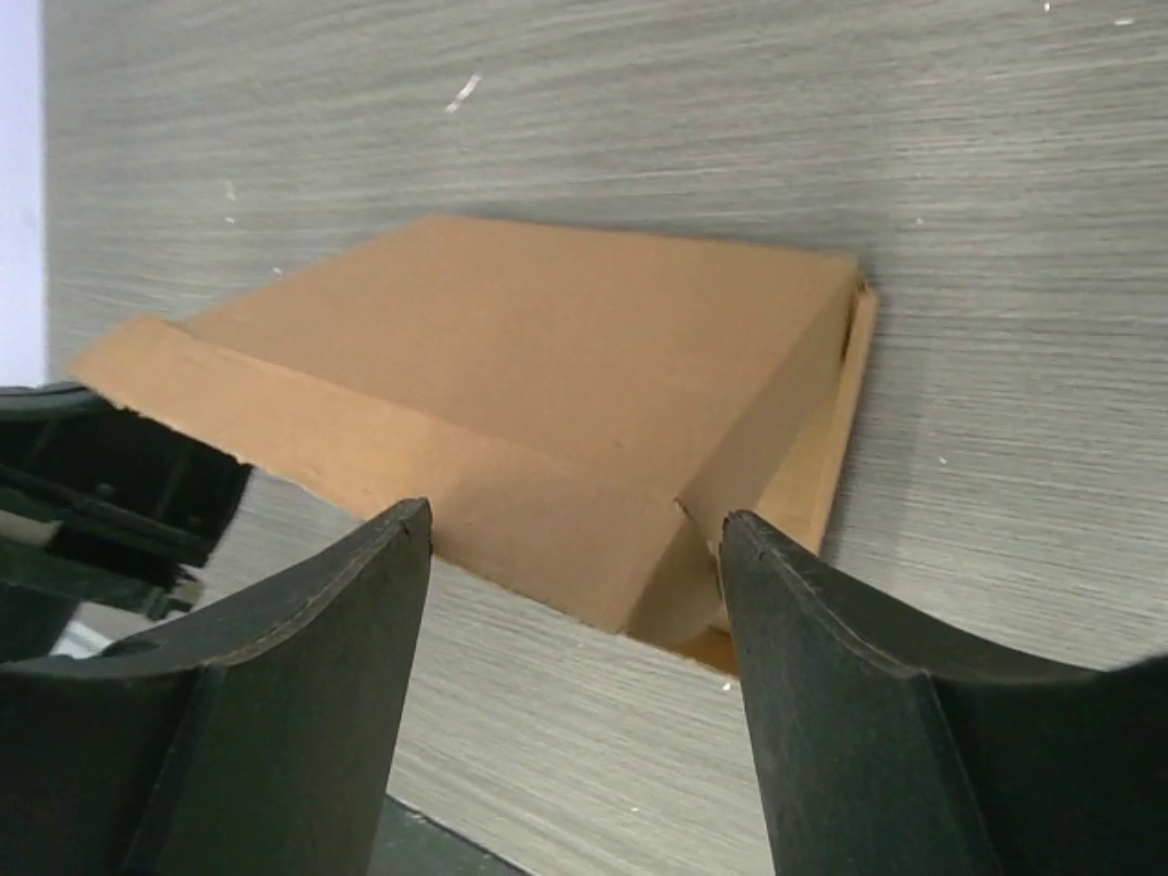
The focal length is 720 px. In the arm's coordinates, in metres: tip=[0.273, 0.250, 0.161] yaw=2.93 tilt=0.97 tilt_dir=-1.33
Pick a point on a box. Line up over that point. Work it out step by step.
Box: pixel (590, 393)
Spot straight below the gripper: (573, 523)
Error right in the picture ≈ -0.014 m (as if seen from straight overhead; perspective puts the point's pixel right of the landing spot)
Error up in the picture ≈ 0.028 m
Picture right, in the arm's axes = (cos(yaw), sin(yaw)) = (cos(2.93), sin(2.93)) = (-0.978, 0.210)
Picture up, in the arm's axes = (-sin(yaw), cos(yaw)) = (-0.210, -0.978)
Move = error right * picture right + error up * picture up = -0.014 * (-0.978, 0.210) + 0.028 * (-0.210, -0.978) = (0.008, -0.030) m
Target = tip + move = (0.273, 0.250) + (0.008, -0.030) = (0.281, 0.220) m
Distance to move = sqrt(0.008^2 + (-0.030)^2) = 0.031 m
Lined up already (within 0.02 m)? 0.031 >= 0.02, so no
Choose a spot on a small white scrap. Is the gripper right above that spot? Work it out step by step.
Small white scrap: pixel (471, 83)
Spot straight below the gripper: (573, 523)
Error right in the picture ≈ -0.148 m
Error up in the picture ≈ 0.176 m
Picture right, in the arm's axes = (cos(yaw), sin(yaw)) = (cos(2.93), sin(2.93)) = (-0.978, 0.210)
Picture up, in the arm's axes = (-sin(yaw), cos(yaw)) = (-0.210, -0.978)
Move = error right * picture right + error up * picture up = -0.148 * (-0.978, 0.210) + 0.176 * (-0.210, -0.978) = (0.108, -0.203) m
Target = tip + move = (0.273, 0.250) + (0.108, -0.203) = (0.381, 0.047) m
Distance to move = sqrt(0.108^2 + (-0.203)^2) = 0.230 m
Lined up (within 0.02 m)? 0.230 >= 0.02, so no
